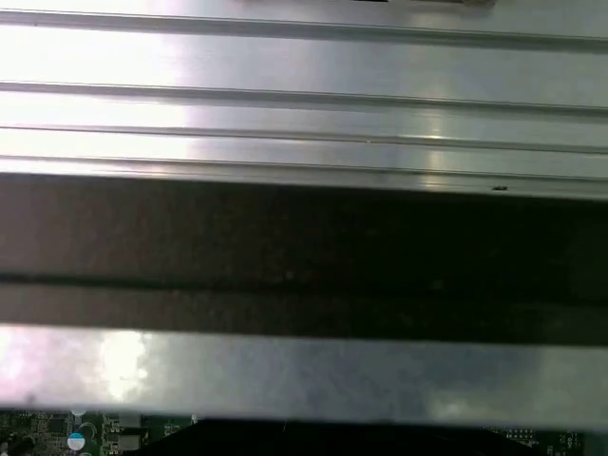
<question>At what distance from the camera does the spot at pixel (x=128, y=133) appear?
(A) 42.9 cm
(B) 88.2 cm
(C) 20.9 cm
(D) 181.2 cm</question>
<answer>(C) 20.9 cm</answer>
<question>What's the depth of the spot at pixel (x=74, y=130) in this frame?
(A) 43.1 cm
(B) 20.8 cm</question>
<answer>(B) 20.8 cm</answer>
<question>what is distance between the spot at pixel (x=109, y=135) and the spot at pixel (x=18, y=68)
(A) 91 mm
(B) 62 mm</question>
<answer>(B) 62 mm</answer>
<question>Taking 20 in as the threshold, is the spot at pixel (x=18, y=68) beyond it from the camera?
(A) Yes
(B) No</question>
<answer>(B) No</answer>
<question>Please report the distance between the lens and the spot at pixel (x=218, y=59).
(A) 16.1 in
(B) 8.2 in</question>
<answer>(B) 8.2 in</answer>
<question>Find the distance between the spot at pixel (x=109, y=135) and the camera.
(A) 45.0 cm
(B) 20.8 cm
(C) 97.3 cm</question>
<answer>(B) 20.8 cm</answer>
